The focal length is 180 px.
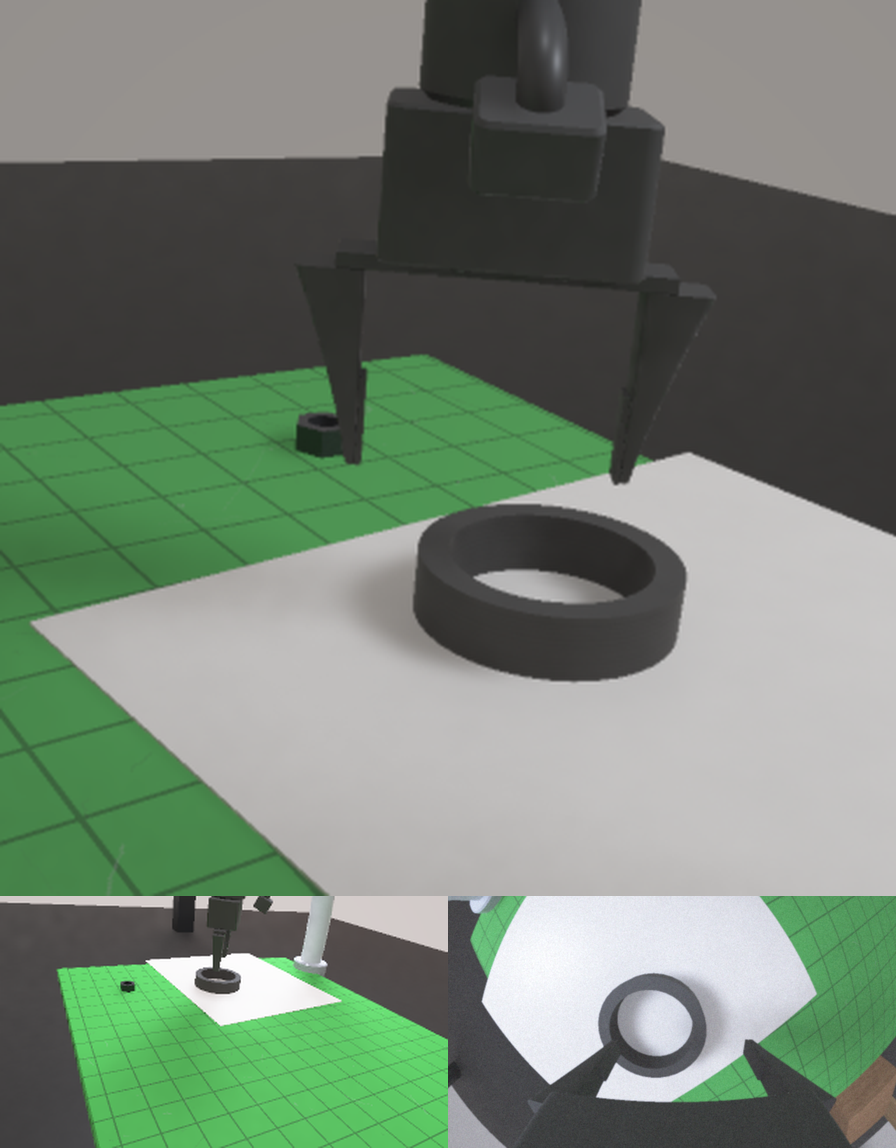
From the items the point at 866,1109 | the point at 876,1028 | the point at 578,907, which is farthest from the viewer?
the point at 866,1109

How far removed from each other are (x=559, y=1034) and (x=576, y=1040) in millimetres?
25

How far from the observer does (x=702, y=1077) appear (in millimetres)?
203

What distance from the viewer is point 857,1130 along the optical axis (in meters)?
0.52

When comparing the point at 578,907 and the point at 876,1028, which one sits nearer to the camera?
the point at 578,907

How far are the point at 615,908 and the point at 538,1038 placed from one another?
183mm

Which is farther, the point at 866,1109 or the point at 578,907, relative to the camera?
the point at 866,1109

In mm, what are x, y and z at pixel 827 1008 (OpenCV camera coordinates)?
(188, -19, 165)

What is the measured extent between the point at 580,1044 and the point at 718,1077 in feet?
0.55

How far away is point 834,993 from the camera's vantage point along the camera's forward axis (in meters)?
0.16

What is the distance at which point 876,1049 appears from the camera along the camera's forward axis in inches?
7.05

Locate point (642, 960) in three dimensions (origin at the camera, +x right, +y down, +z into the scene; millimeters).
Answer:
(-27, -56, 160)

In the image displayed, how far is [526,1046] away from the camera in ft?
0.67

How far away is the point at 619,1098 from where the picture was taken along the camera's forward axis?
0.22 m

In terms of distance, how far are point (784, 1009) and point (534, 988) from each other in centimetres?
28.3

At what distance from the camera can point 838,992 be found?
0.16m

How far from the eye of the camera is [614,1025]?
6.80 inches

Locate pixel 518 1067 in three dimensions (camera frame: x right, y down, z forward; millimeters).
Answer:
(-1181, 328, 1030)

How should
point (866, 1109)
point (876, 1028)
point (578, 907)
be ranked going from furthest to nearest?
1. point (866, 1109)
2. point (876, 1028)
3. point (578, 907)

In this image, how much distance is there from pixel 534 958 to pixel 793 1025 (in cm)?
30.5

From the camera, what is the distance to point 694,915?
0.14 metres

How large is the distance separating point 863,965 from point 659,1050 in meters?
0.29

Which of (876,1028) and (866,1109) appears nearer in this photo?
(876,1028)
